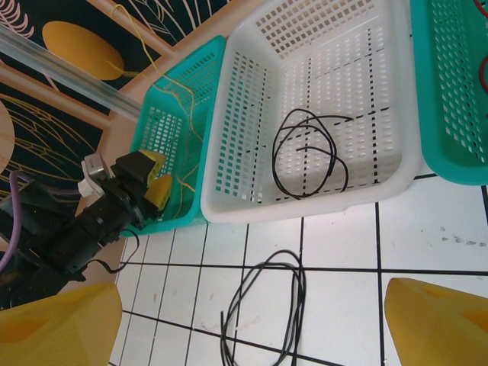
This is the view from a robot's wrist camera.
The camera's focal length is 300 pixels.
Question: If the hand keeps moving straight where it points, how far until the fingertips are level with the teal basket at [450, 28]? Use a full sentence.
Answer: In the gripper's forward direction, the gap from the tips to the teal basket at [450, 28] measures 27.2 cm.

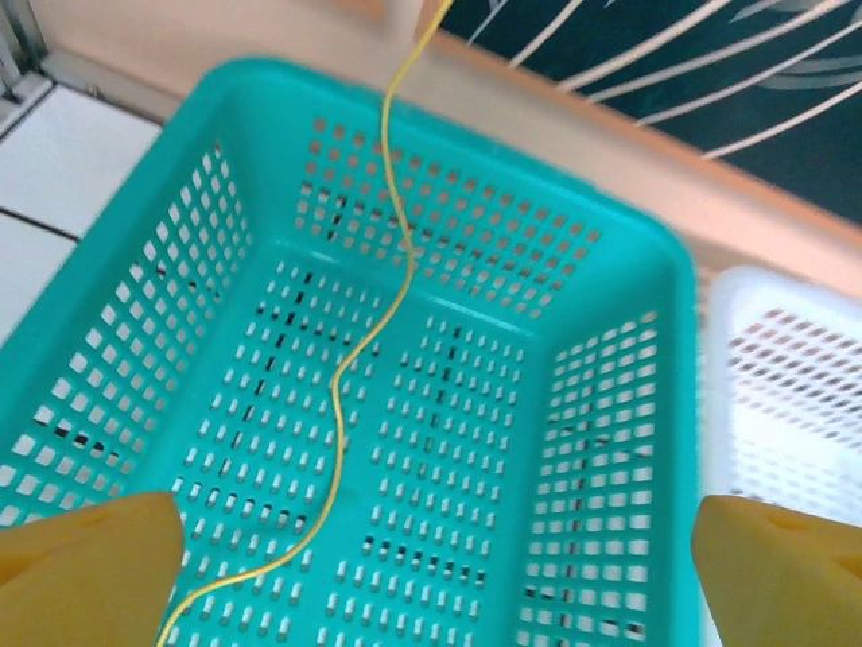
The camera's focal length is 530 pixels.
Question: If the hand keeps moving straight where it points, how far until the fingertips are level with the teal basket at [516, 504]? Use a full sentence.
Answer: In the gripper's forward direction, the gap from the tips to the teal basket at [516, 504] measures 15.7 cm.

